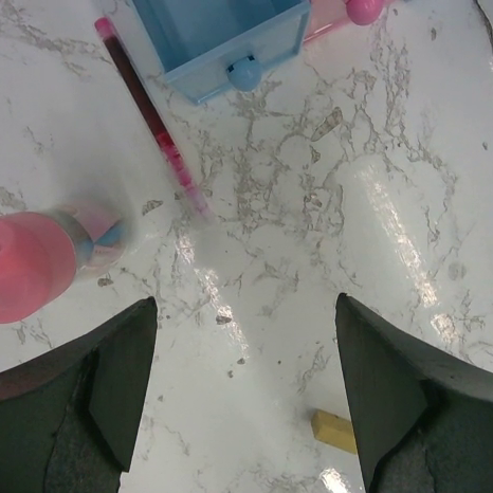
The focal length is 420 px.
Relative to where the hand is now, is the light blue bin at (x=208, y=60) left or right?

That's left.

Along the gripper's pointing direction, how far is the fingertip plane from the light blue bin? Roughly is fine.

Around 11 centimetres forward.

